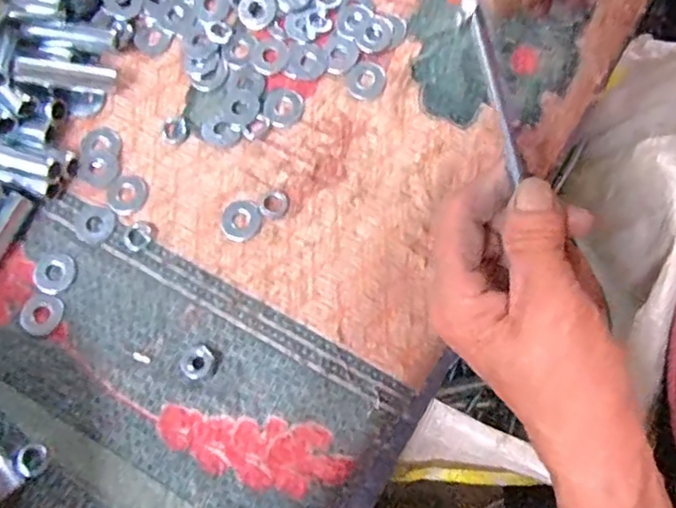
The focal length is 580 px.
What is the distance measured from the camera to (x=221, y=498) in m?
0.233

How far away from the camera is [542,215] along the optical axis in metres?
0.231

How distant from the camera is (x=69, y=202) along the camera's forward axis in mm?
270

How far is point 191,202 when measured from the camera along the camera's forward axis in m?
0.270

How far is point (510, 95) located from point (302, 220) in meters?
0.115

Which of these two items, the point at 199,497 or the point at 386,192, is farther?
the point at 386,192

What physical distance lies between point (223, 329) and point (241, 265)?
0.029m

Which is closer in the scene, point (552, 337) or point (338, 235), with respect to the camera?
point (552, 337)

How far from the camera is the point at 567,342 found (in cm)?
21.6

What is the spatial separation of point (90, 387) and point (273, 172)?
0.124 m

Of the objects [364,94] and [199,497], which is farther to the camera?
[364,94]

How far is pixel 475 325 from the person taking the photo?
0.753ft

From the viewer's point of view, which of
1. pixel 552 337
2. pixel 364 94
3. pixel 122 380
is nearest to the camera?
pixel 552 337

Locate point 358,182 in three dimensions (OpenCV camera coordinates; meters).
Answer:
(0.010, -0.033, 0.266)

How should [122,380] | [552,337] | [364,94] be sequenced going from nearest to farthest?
[552,337]
[122,380]
[364,94]

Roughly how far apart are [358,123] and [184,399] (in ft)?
0.482

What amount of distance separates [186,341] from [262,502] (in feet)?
0.243

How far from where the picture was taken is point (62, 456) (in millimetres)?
243

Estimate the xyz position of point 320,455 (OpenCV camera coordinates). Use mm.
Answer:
(-7, 84, 244)

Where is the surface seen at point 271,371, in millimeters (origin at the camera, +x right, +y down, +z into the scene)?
(-28, 50, 247)

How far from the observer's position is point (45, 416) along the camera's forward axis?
24.9 cm

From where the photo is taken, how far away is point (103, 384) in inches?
9.90

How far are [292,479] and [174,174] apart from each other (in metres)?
0.146
